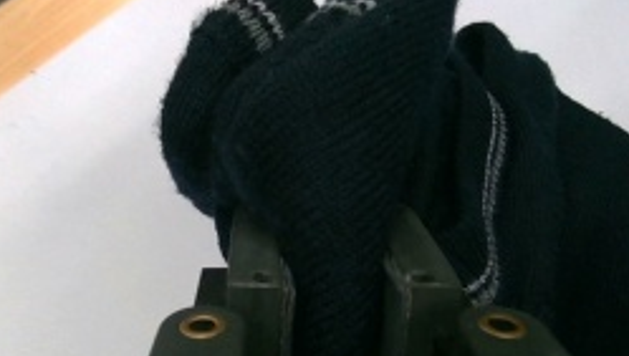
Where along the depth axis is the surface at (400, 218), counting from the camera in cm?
Roughly 9.8 centimeters
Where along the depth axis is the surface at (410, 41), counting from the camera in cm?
Roughly 9.4 centimeters
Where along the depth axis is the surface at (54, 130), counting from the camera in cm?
Roughly 32.8 centimeters
